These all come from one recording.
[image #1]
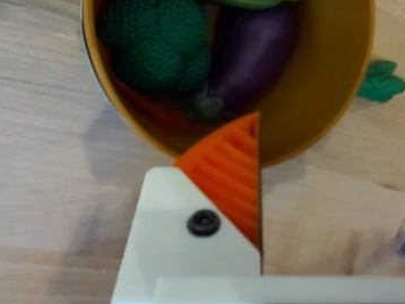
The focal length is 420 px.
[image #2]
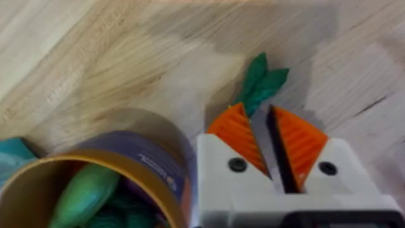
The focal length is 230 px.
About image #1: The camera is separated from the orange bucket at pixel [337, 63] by 221 mm.
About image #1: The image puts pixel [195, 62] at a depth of 230 mm.
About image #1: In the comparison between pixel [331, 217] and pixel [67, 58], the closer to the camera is pixel [67, 58].
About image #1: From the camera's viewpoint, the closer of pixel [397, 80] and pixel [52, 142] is pixel [52, 142].
